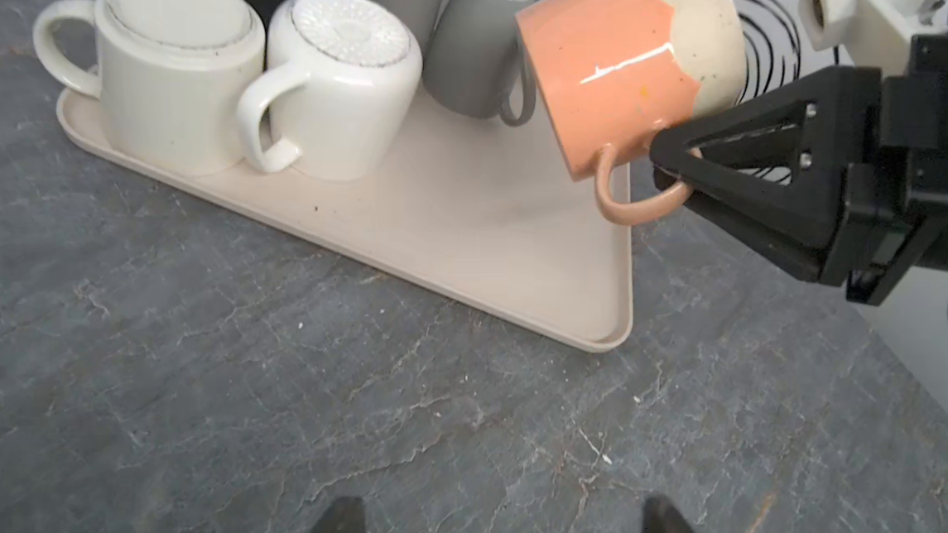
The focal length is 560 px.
Q1. Which is closer to the robot gripper's fingertips: the glossy orange ceramic mug at 632,44, or the grey mug at 477,61?
A) the grey mug
B) the glossy orange ceramic mug
A1. B) the glossy orange ceramic mug

Q2. Would the white mug at 179,37 have to shift to the right or to the left to be centred horizontally in the shot?
A) right
B) left
A2. A) right

Q3. The white mug at 179,37 is fixed in place. Closer to the camera or farther from it: which way does the grey mug at 477,61 have to go to reach it?
A) farther
B) closer
A3. B) closer

Q4. The speckled pink-beige tray at 471,217 is the target. Which way does the white mug at 179,37 have to move in the image to reach it, right or left?
A) right
B) left
A4. A) right

Q5. For the speckled pink-beige tray at 471,217 to reach the glossy orange ceramic mug at 632,44, which depth direction relative to the camera is needed: farther or closer?
A) farther
B) closer
A5. B) closer

Q6. If the robot picked up the white mug at 179,37, which way would it have to carry it in the image to reach the speckled pink-beige tray at 471,217, down or up?
A) down
B) up
A6. A) down

